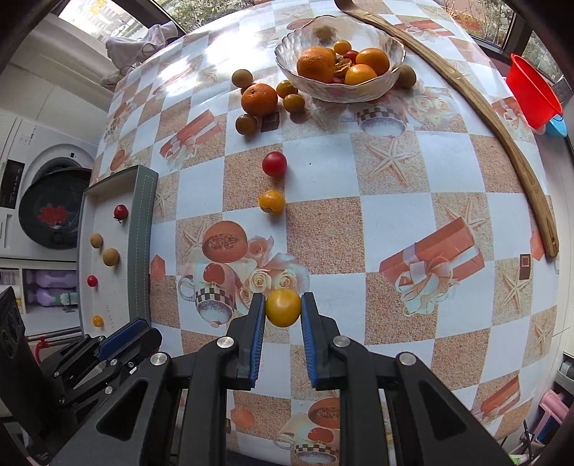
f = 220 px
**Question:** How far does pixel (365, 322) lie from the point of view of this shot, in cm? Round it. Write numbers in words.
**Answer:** Seventeen centimetres

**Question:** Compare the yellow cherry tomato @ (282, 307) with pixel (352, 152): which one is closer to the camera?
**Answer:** The yellow cherry tomato @ (282, 307)

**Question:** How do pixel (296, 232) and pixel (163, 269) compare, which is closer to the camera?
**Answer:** Pixel (296, 232)

